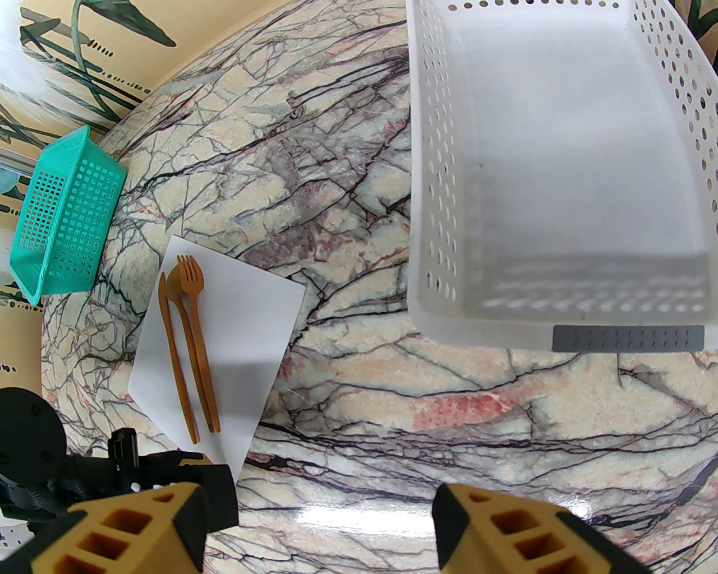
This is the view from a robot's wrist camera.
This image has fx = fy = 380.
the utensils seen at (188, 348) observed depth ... 35.1 centimetres
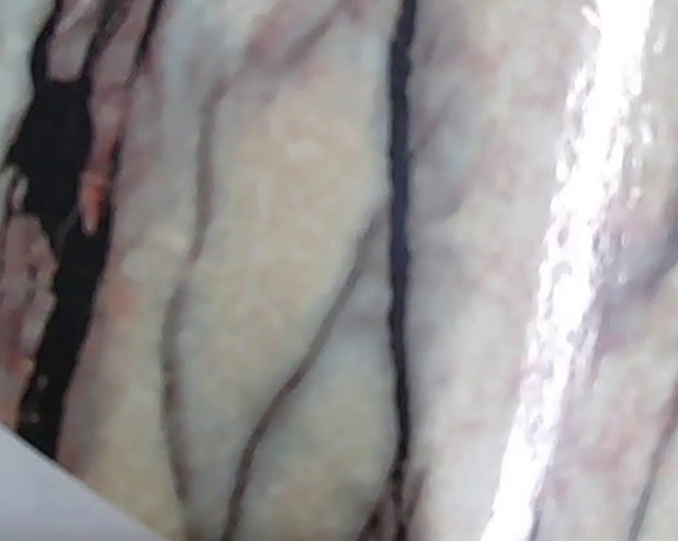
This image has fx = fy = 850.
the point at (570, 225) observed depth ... 10.5 centimetres
